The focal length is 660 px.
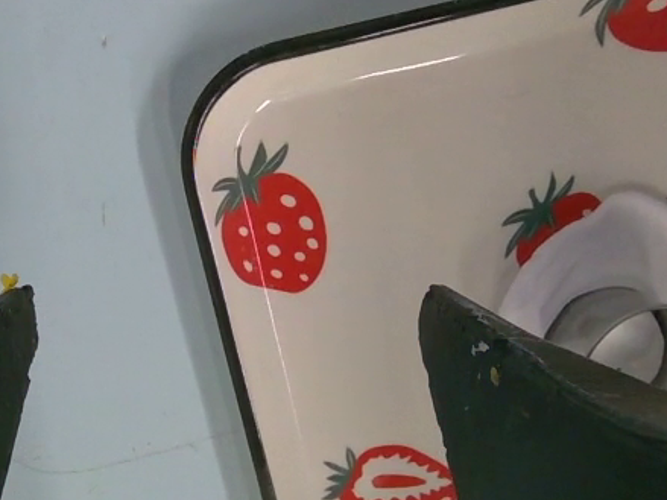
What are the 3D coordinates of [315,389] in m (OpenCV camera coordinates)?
(-0.009, 0.062, 0.294)

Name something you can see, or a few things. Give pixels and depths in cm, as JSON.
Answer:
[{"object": "dough", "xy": [605, 245], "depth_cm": 31.2}]

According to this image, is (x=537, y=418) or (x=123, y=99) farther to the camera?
(x=123, y=99)

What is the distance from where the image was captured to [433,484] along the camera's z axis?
12.71 inches

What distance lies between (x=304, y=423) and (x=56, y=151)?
0.522 feet

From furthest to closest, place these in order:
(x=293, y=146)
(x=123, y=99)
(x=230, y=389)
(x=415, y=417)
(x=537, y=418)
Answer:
(x=415, y=417) > (x=230, y=389) > (x=293, y=146) > (x=123, y=99) > (x=537, y=418)

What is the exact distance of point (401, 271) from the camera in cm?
29.2

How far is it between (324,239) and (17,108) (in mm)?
135

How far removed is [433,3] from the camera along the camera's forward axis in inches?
10.59

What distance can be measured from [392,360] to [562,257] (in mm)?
88

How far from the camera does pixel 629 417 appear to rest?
0.083 metres

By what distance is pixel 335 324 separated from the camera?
11.40 inches

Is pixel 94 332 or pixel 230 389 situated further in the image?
pixel 230 389

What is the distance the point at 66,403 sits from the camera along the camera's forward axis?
268mm

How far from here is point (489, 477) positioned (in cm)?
11.6

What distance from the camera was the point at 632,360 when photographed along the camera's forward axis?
32.7 centimetres

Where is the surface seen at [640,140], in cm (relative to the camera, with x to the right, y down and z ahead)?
(13.3, -4.9, 30.7)

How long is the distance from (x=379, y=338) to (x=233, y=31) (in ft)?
0.476
